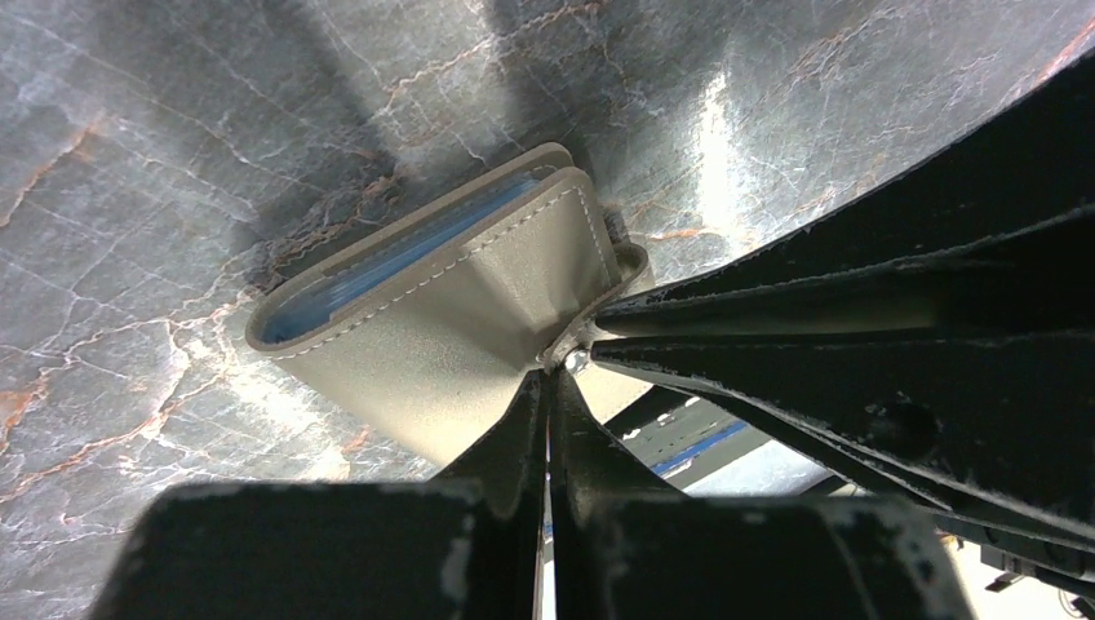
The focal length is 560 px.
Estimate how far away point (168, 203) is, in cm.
9.6
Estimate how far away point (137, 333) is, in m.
0.112
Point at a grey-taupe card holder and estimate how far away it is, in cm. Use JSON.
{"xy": [450, 304], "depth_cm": 12.1}
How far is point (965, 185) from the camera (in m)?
0.074
